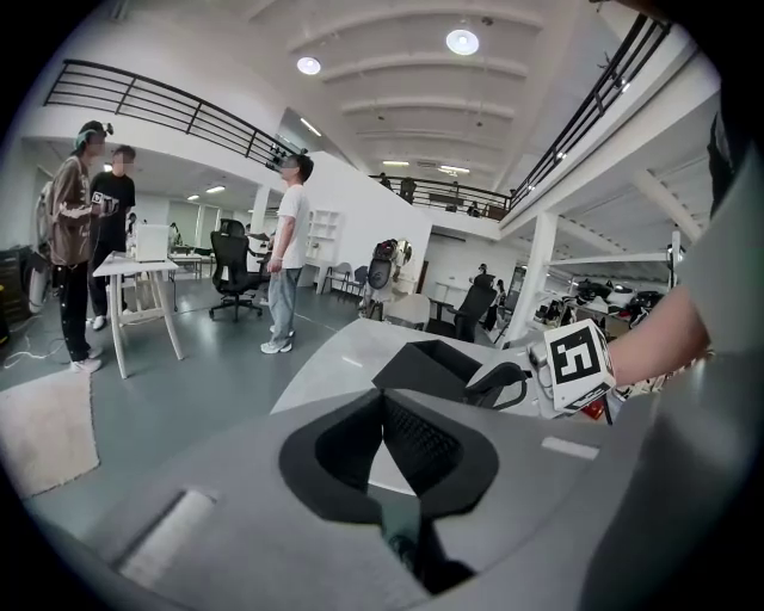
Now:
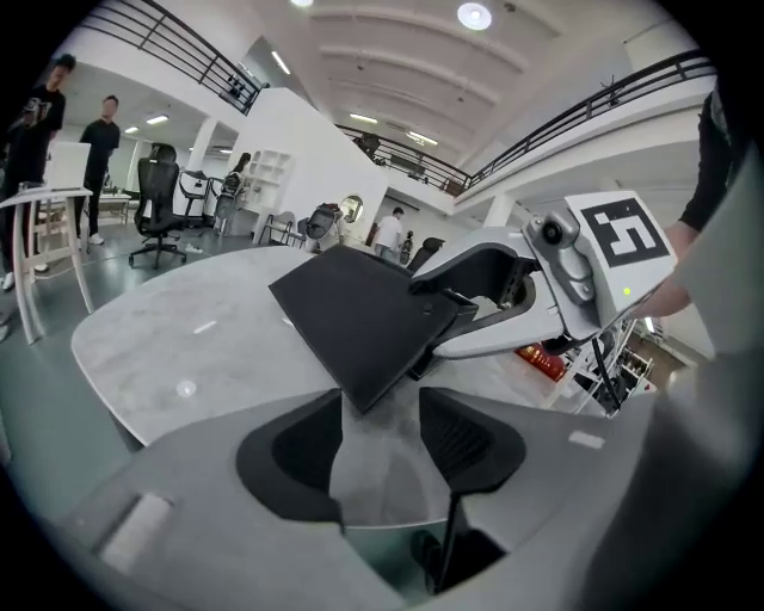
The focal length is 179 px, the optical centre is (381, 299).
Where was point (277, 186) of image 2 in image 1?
[332, 241]
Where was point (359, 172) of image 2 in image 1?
[402, 216]
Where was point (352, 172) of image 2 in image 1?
[396, 218]
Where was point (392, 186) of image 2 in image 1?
[436, 224]
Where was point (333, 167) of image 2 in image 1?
[379, 218]
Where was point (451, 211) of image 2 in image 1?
[498, 236]
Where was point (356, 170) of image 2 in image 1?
[399, 215]
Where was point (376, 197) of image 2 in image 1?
[423, 238]
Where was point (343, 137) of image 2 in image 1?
[381, 188]
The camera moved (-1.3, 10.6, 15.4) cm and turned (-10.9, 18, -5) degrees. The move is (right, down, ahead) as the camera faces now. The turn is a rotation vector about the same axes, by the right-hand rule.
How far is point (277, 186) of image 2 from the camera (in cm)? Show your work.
Match in image 1: (332, 241)
Lens distortion: too large to triangulate
Depth by eye ≈ 303.5 cm
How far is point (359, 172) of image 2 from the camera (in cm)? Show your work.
Match in image 1: (402, 216)
Lens distortion: too large to triangulate
Depth by eye ≈ 313.6 cm
